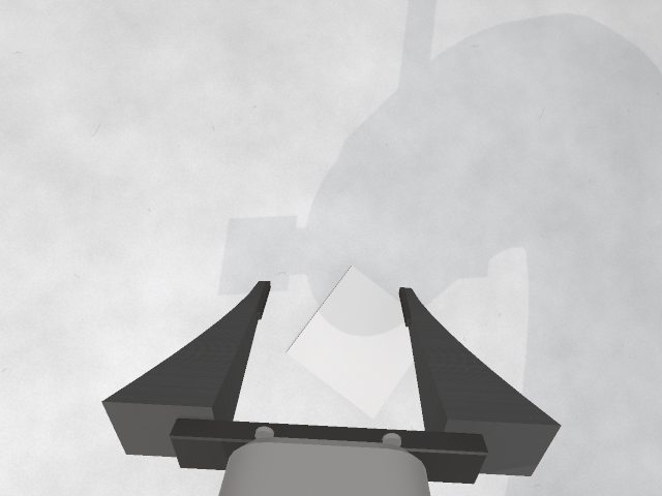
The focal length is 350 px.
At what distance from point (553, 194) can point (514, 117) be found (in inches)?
1.89

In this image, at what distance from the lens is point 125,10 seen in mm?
178

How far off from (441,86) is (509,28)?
0.06m

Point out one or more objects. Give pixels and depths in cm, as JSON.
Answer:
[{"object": "tile", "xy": [357, 342], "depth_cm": 17.2}]

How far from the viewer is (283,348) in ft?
0.56

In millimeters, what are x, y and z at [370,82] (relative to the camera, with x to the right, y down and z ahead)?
(21, -89, 189)

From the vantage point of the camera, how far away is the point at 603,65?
0.21 m

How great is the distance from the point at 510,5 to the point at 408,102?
0.09 metres

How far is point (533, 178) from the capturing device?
0.636 ft

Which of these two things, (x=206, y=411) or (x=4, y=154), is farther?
(x=4, y=154)

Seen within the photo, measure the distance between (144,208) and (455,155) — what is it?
0.16 metres

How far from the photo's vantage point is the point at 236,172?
17.6cm

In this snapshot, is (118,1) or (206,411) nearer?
(206,411)

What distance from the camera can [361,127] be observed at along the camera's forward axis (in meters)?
0.19

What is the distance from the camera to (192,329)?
6.55 inches

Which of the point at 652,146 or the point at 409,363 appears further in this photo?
the point at 652,146

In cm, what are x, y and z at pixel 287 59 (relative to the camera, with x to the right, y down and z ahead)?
(-2.3, -9.9, 18.5)

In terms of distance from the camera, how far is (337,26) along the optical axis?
190 millimetres
